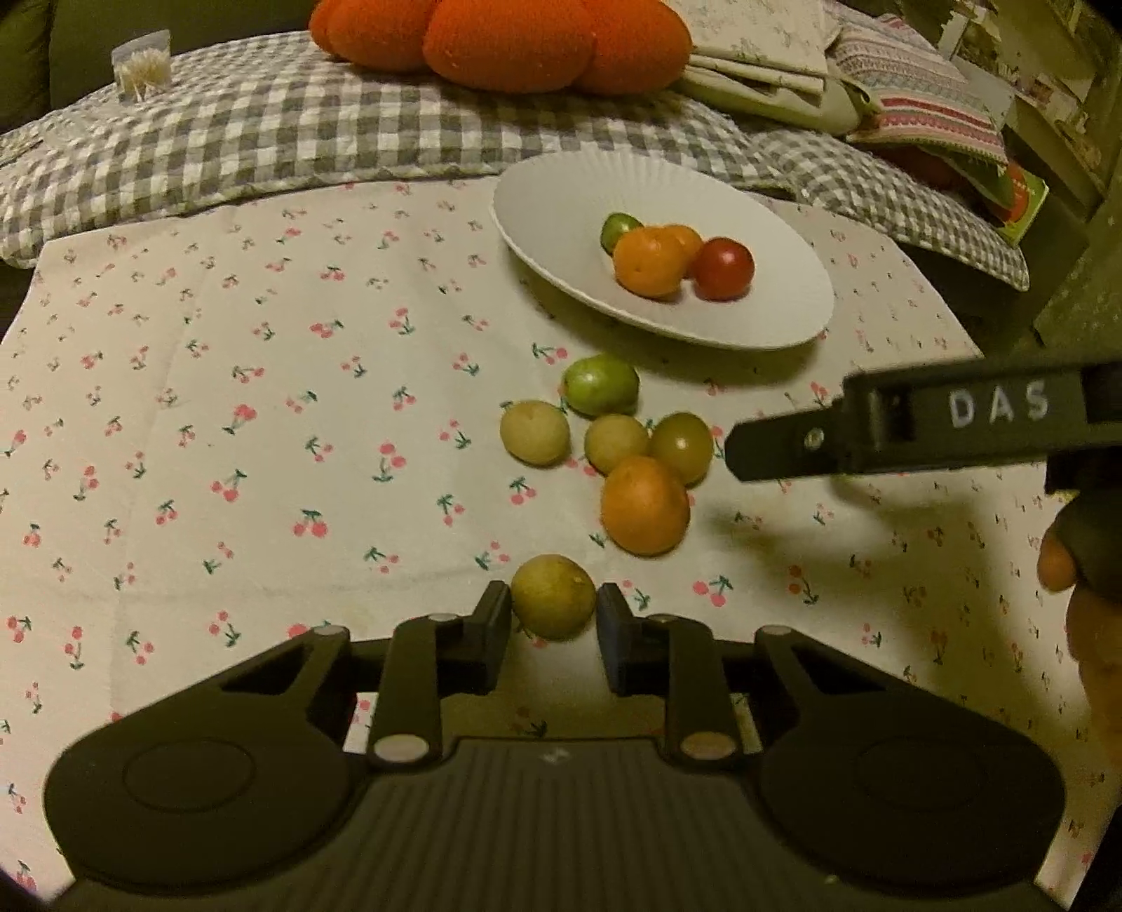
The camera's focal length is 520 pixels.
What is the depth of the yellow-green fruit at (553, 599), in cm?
16.0
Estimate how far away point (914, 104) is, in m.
0.439
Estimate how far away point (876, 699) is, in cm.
6.4
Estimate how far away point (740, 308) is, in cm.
28.5
